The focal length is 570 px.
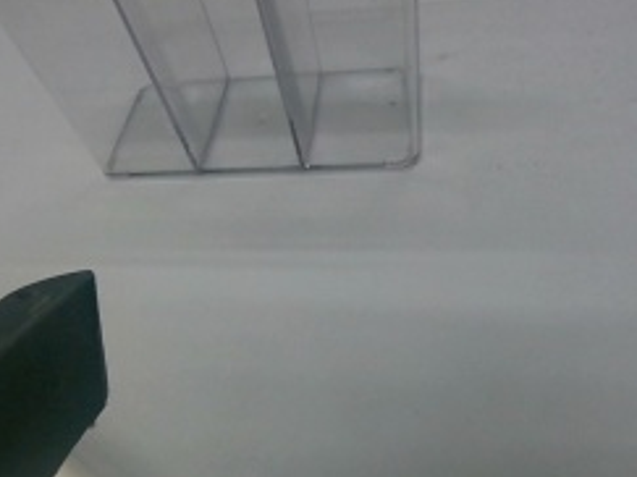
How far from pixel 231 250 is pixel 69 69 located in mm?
84

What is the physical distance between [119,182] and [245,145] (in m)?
0.06

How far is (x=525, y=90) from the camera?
0.23 meters

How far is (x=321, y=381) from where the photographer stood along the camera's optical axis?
166mm

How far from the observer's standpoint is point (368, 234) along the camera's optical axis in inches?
7.73

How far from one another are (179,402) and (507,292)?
104mm

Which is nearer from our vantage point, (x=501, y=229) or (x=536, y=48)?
(x=501, y=229)

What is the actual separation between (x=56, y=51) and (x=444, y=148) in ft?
0.46

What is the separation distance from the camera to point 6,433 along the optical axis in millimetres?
66

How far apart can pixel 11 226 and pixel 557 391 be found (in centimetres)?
20.9

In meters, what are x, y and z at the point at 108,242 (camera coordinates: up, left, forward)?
(-0.002, 0.079, 0.215)

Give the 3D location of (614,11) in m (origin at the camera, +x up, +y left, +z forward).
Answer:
(0.098, -0.129, 0.247)

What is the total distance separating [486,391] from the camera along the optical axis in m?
0.15

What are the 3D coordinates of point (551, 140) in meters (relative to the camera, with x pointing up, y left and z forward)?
(0.036, -0.085, 0.208)

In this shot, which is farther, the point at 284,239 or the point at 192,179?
the point at 192,179

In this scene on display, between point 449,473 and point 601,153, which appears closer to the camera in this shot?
point 449,473

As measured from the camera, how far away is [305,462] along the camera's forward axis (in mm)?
151

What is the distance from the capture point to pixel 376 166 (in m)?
0.21

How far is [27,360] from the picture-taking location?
0.07 meters

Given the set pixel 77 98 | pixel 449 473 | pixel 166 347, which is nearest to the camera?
pixel 449 473

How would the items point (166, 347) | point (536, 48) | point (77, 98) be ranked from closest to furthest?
point (166, 347) → point (77, 98) → point (536, 48)

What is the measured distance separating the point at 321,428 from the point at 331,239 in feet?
0.22

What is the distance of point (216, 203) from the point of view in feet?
0.72
